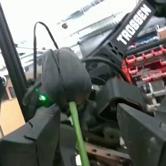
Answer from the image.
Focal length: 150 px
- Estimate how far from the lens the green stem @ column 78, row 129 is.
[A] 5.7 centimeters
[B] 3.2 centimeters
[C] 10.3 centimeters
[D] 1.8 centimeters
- [C] 10.3 centimeters
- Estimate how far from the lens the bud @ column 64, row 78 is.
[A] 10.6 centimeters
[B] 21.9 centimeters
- [A] 10.6 centimeters
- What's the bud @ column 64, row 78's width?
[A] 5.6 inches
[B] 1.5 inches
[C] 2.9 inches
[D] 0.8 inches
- [B] 1.5 inches
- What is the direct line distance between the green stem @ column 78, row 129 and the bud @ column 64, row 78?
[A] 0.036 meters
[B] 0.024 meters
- [A] 0.036 meters
